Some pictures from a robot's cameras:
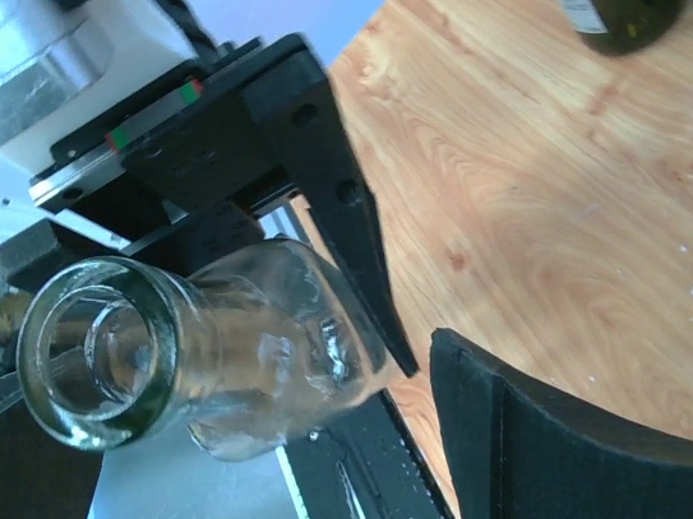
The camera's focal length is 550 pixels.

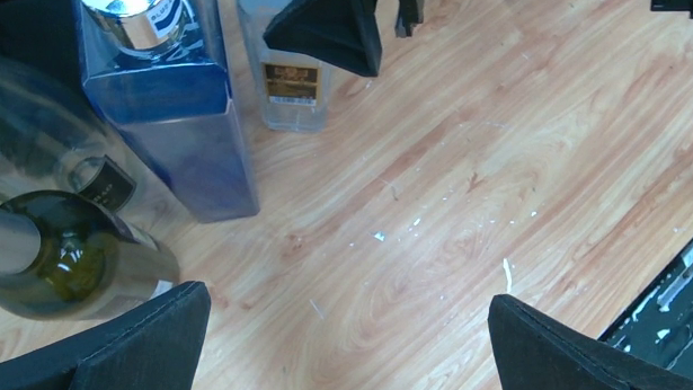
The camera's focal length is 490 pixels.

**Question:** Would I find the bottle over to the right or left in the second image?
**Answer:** Left

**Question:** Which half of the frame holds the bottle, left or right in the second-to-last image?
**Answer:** Right

